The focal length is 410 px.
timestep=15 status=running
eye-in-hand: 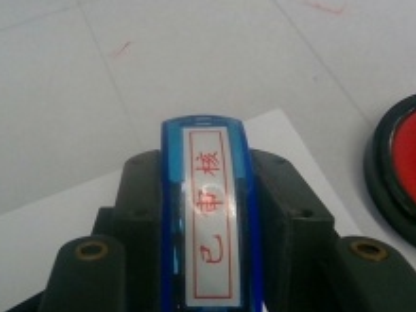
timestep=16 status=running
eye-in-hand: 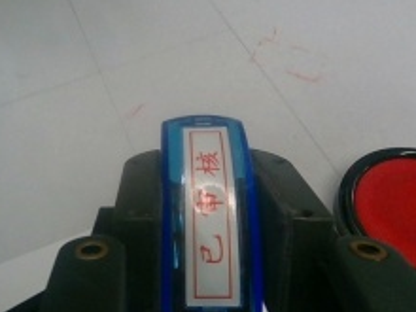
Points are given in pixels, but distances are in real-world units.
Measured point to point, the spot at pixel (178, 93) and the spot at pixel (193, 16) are seven centimetres apart.
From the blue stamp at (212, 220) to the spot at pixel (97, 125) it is seventeen centimetres.
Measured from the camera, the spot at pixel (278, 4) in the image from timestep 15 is twenty-one centimetres away.
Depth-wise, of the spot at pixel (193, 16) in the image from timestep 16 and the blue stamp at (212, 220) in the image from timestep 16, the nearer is the blue stamp at (212, 220) in the image from timestep 16.
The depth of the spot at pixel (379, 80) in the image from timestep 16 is twenty-five centimetres.
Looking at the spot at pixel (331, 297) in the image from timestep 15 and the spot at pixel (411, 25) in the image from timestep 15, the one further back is the spot at pixel (411, 25) in the image from timestep 15.
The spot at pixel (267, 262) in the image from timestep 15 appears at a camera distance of eight centimetres.
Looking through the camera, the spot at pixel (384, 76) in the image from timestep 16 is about twenty-five centimetres away.
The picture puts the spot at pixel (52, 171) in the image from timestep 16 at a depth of twenty-two centimetres.
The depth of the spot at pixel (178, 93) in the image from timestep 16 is twenty-five centimetres.
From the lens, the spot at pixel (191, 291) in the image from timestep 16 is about eight centimetres away.
